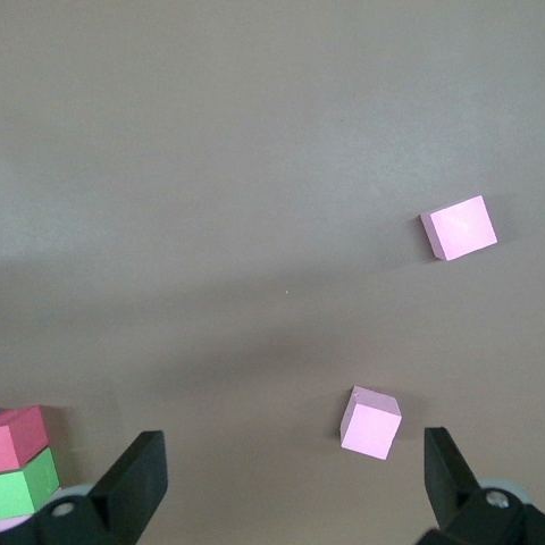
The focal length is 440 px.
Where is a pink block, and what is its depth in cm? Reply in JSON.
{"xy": [371, 420], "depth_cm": 54.1}
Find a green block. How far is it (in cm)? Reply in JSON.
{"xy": [18, 493], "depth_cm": 57.2}
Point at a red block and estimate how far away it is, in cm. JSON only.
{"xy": [2, 443], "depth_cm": 55.9}
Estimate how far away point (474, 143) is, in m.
0.552
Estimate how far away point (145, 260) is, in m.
0.582
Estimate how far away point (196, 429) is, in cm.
61.2
